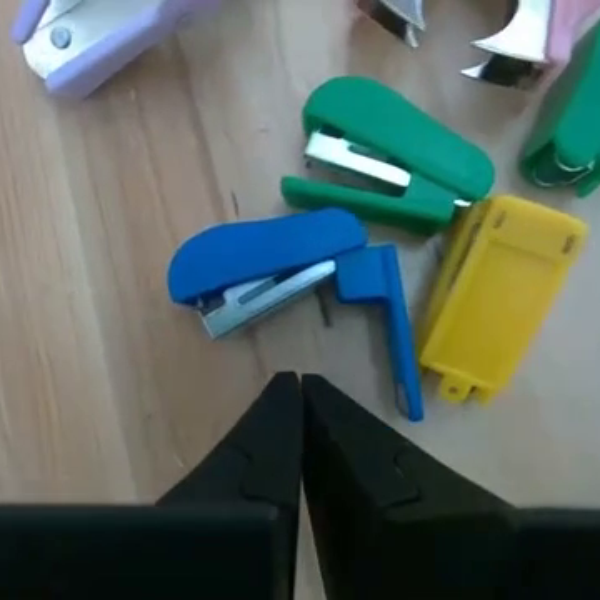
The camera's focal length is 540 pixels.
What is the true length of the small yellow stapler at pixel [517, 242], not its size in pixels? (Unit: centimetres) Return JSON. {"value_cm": 3.9}
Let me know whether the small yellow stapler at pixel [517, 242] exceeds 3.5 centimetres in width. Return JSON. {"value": false}
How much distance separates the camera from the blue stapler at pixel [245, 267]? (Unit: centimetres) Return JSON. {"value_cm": 10.5}
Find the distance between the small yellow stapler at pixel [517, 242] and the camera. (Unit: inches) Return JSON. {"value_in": 3.7}
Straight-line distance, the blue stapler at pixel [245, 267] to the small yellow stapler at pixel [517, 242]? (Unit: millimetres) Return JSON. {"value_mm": 49}
